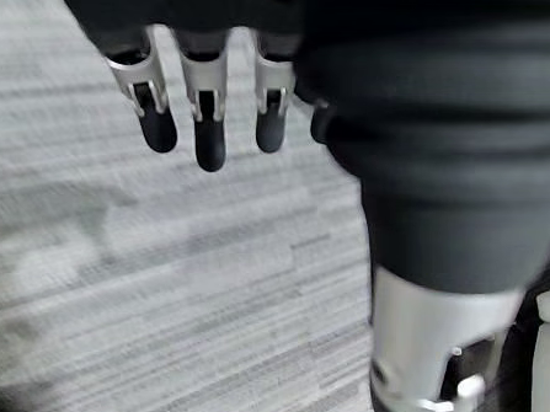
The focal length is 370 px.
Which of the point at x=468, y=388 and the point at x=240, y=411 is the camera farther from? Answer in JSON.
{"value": "point at x=240, y=411"}
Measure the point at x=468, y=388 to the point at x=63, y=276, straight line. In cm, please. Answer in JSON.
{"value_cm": 56.2}
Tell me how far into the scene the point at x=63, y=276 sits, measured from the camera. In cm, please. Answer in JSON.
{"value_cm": 51.4}
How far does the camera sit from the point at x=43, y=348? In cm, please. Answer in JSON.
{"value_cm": 49.8}
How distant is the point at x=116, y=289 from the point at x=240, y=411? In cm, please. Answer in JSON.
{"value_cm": 30.9}
